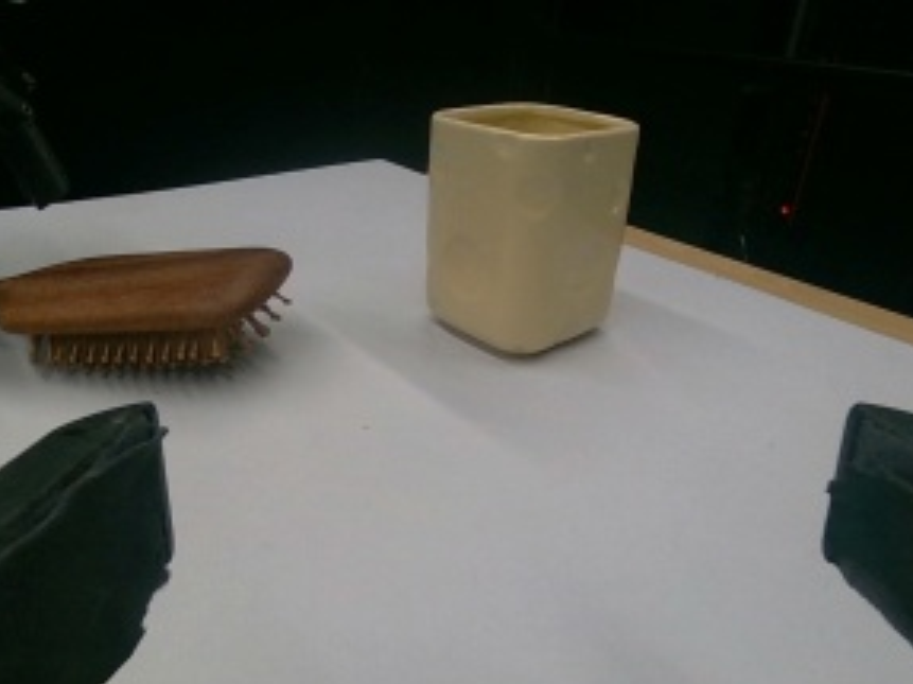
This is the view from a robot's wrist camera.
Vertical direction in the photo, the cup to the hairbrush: down.
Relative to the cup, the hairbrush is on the left in the image.
